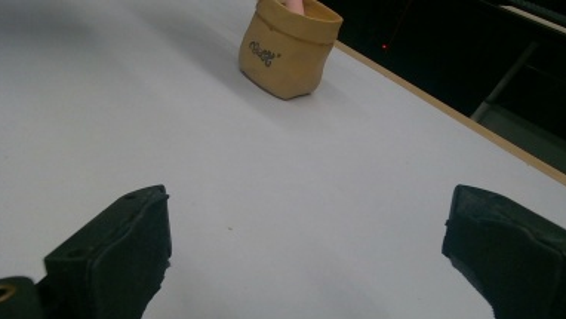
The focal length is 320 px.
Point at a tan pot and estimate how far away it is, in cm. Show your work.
Pixel: (289, 39)
Edges: (248, 30), (325, 60)
Size in pixels = sqrt((325 - 248)^2 + (60 - 30)^2) = 83 px
Actual size ≈ 7.7 cm
Depth = focal length * actual size / size in pixels = 320 * 7.7 / 83 = 29.7 cm
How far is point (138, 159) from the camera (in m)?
0.20
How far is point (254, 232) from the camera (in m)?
0.18
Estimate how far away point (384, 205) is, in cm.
23.3
